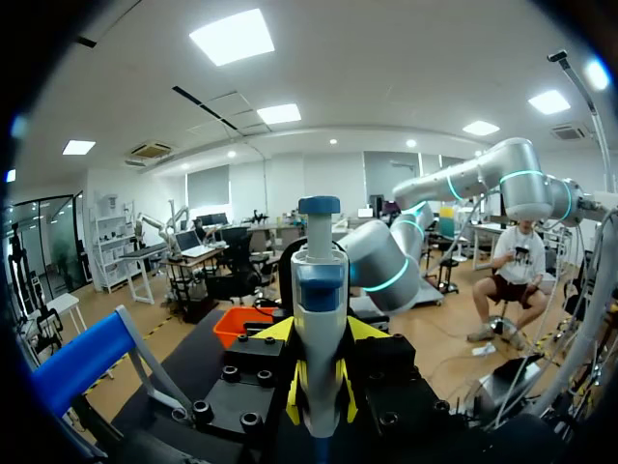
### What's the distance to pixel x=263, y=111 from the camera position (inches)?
96.5 inches

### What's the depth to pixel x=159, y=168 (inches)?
142.6 inches

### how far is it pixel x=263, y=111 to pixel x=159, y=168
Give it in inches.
128.7 inches

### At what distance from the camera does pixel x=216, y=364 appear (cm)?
44.9 centimetres

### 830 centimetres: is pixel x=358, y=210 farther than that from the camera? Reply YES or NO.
NO

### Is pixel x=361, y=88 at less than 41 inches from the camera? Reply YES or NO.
NO

